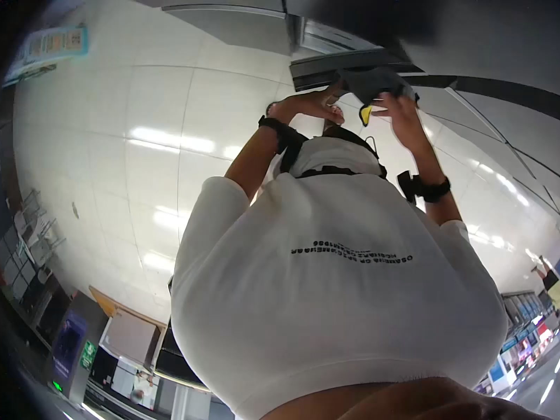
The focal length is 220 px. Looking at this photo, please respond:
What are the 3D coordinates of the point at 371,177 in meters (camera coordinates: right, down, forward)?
(0.161, -0.058, 0.355)

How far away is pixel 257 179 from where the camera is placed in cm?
42.0

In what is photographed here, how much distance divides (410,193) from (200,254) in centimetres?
38.1

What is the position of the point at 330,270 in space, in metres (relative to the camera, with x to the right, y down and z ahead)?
(0.049, 0.060, 0.200)

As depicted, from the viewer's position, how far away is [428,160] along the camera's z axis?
0.957ft

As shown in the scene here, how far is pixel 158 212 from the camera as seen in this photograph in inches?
69.10

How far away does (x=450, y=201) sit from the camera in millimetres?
313

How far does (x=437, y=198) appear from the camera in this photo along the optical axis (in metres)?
0.313

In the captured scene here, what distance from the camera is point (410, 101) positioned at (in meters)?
0.276

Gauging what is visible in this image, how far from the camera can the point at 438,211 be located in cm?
32.0

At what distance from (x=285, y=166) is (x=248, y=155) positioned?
84 mm

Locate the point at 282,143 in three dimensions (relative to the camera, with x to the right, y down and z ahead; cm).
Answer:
(0.3, -15.7, 49.5)

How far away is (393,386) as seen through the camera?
0.346 ft

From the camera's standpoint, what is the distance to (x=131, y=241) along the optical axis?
2101 millimetres
